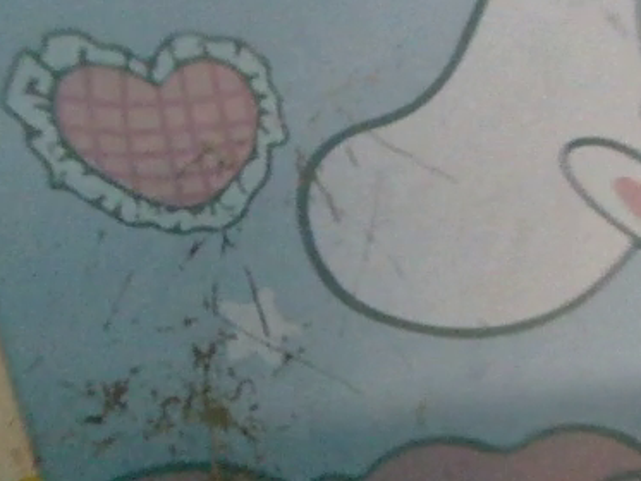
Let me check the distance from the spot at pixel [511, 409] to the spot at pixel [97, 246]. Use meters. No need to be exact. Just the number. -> 0.04
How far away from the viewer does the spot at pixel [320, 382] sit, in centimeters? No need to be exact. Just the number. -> 5
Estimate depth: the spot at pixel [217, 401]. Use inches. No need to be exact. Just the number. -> 2
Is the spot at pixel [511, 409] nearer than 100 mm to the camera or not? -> yep
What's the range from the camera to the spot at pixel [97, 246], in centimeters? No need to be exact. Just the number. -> 5
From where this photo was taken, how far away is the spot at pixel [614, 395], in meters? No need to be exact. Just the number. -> 0.06
